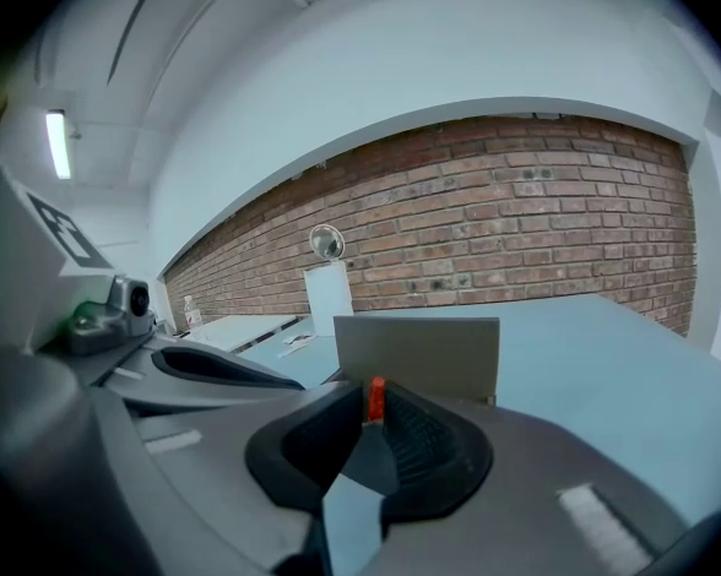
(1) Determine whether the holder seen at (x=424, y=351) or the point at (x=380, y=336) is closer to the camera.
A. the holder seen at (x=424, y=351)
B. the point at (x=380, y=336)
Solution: A
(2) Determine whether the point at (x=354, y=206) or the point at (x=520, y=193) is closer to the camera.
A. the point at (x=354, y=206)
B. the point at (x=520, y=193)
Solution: B
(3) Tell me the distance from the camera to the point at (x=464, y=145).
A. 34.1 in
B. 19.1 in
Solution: B
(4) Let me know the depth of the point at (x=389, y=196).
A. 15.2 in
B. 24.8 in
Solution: B
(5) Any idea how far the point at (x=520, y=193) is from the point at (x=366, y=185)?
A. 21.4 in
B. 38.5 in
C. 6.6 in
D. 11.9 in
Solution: A
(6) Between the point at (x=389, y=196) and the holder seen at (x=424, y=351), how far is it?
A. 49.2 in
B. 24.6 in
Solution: B
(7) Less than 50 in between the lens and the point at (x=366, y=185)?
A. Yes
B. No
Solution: A
